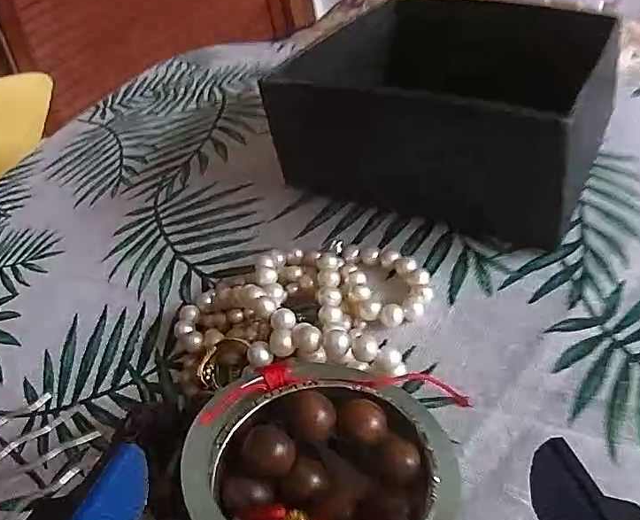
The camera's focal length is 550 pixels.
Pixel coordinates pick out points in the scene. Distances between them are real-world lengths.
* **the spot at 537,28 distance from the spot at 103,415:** 0.261 m
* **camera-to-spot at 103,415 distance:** 0.175 m
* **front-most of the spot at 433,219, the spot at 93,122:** The spot at 433,219
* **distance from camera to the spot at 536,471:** 0.100 m
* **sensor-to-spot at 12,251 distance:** 0.273 m
